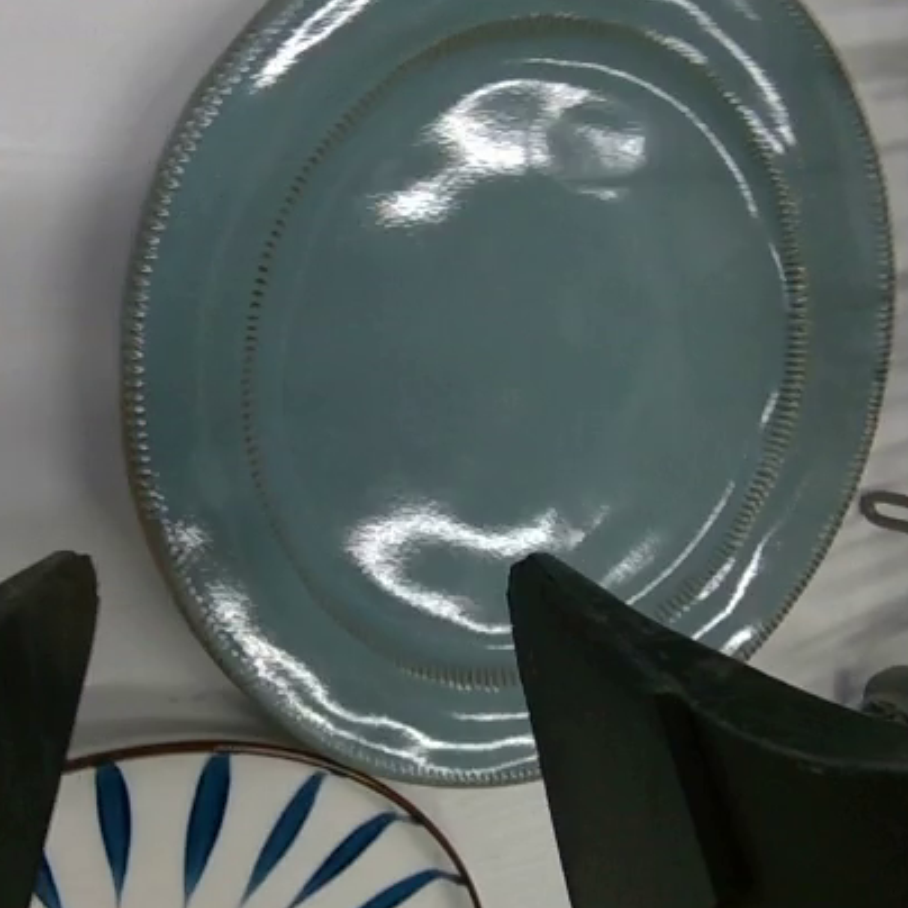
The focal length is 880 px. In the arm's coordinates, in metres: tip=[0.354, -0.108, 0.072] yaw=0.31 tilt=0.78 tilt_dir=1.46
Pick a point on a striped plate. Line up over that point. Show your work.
Striped plate: pixel (219, 879)
Spot straight below the gripper: (229, 499)
Gap right in the picture ≈ -0.003 m
Gap up in the picture ≈ -0.102 m
Picture right, in the arm's axes = (cos(yaw), sin(yaw)) = (cos(0.31), sin(0.31)) = (0.952, 0.305)
Picture up, in the arm's axes = (-sin(yaw), cos(yaw)) = (-0.305, 0.952)
Move = gap right × picture right + gap up × picture up = -0.003 × (0.952, 0.305) + (-0.102) × (-0.305, 0.952) = (0.028, -0.098) m
Target = tip + move = (0.354, -0.108) + (0.028, -0.098) = (0.382, -0.206) m
Distance to move = √(0.028² + (-0.098)²) = 0.102 m
Lined up to begin with (within 0.02 m)? 0.102 ≥ 0.02, so no
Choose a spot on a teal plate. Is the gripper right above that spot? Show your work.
Teal plate: pixel (511, 340)
Spot straight below the gripper: (229, 499)
Gap right in the picture ≈ 0.077 m
Gap up in the picture ≈ 0.032 m
Picture right, in the arm's axes = (cos(yaw), sin(yaw)) = (cos(0.31), sin(0.31)) = (0.952, 0.305)
Picture up, in the arm's axes = (-sin(yaw), cos(yaw)) = (-0.305, 0.952)
Move = gap right × picture right + gap up × picture up = 0.077 × (0.952, 0.305) + 0.032 × (-0.305, 0.952) = (0.064, 0.054) m
Target = tip + move = (0.354, -0.108) + (0.064, 0.054) = (0.418, -0.054) m
Distance to move = √(0.064² + 0.054²) = 0.084 m
Lined up (within 0.02 m)? 0.084 ≥ 0.02, so no
